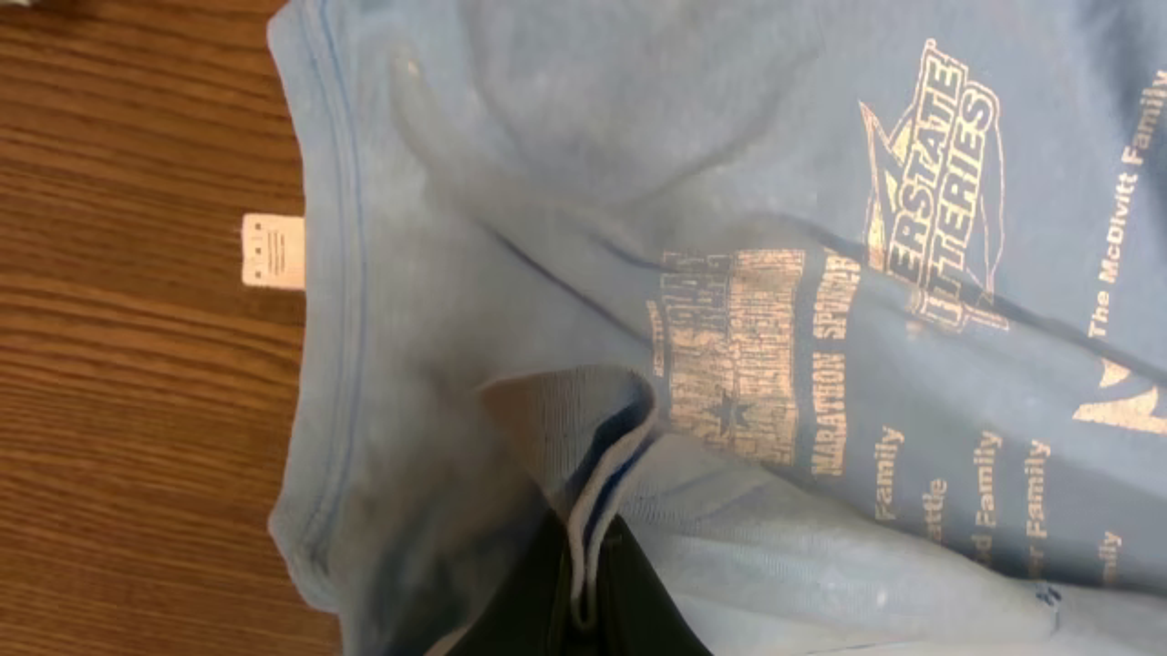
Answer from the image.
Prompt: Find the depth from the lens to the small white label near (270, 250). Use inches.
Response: 8.5 in

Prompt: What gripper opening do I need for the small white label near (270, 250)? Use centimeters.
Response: 2.2 cm

